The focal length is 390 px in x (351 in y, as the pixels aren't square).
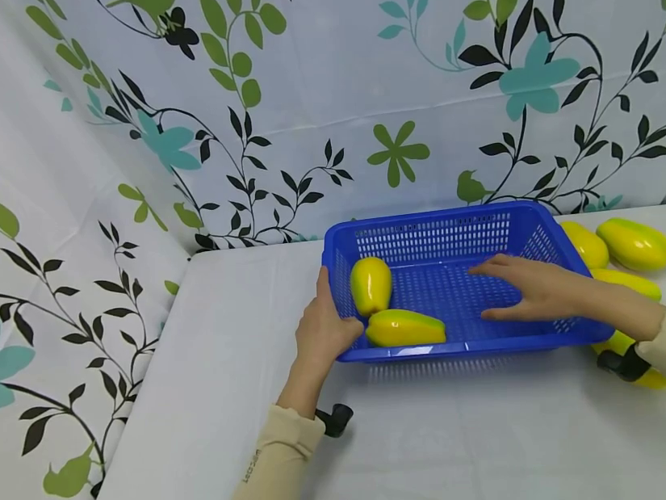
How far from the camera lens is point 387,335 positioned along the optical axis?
0.537 m

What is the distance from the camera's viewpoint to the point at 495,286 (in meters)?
0.630

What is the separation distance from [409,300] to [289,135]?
0.353 m

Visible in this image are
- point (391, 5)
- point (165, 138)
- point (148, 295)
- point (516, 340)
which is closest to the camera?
point (391, 5)

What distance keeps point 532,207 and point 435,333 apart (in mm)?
269

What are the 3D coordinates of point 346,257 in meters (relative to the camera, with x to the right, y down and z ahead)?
(0.023, 0.014, 0.648)

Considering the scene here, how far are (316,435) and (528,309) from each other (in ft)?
0.912

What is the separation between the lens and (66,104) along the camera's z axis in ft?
1.794

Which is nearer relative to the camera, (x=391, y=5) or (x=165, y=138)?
(x=391, y=5)

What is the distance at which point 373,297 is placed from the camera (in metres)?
0.597

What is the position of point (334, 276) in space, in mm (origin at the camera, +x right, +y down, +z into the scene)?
(2, 44, 582)

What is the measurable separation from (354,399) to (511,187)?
1.566 feet

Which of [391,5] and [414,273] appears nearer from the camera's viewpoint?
[391,5]

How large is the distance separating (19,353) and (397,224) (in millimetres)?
530

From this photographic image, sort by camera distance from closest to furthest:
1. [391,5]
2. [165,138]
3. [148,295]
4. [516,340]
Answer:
[391,5] → [516,340] → [165,138] → [148,295]

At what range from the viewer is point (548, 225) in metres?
0.573

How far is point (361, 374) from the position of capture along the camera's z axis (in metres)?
0.567

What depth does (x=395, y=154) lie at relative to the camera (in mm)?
641

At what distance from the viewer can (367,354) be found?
493 millimetres

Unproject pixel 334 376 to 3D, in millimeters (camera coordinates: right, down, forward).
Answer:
(2, 202, 571)

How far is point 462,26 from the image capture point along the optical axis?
1.606 feet

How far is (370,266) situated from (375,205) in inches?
6.59

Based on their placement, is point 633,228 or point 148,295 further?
point 148,295
